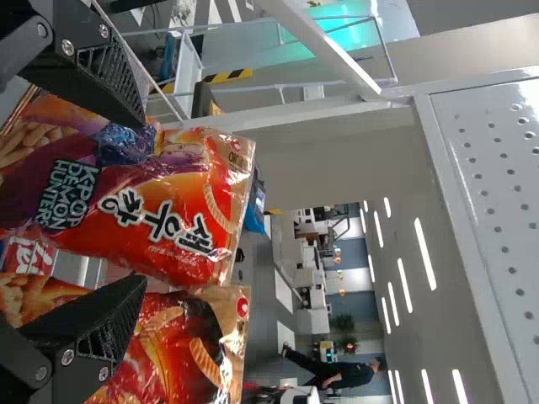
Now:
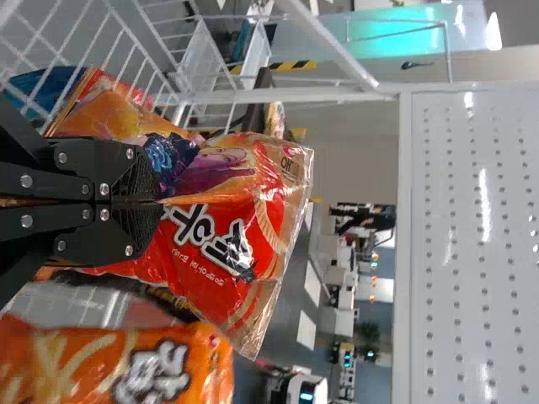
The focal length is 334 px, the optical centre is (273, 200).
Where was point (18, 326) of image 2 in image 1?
out of view
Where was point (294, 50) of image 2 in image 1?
[226, 60]
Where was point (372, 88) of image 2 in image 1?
[376, 95]
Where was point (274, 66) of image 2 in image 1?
[209, 79]
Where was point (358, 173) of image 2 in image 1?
[315, 177]
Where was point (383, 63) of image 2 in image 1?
[321, 62]
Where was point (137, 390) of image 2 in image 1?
out of view
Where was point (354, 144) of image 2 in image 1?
[307, 148]
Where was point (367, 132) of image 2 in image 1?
[318, 134]
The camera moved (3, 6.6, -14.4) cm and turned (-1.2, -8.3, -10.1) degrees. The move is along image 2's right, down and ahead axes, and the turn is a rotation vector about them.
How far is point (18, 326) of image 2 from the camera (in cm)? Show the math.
Same point in image 1: out of view, so can't triangulate
Depth by eye ≈ 29.7 cm
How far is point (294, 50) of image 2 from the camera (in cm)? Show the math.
Same point in image 1: (226, 60)
Lens distortion: small
With the camera's turn undone = (226, 60) rotated by (1.2, 8.3, 10.1) degrees = (300, 51)
Parallax in x = 300 - 294 = 6 px, too small to triangulate
Depth by eye ≈ 238.5 cm
